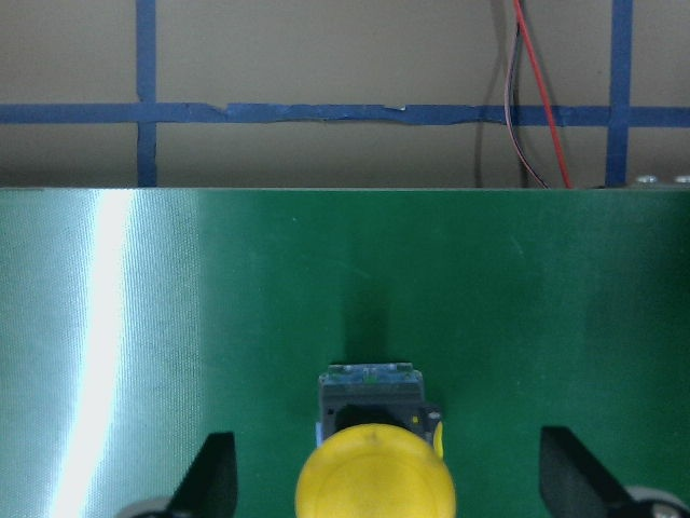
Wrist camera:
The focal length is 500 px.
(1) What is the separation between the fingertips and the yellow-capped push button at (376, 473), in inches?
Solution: About 0.9 inches.
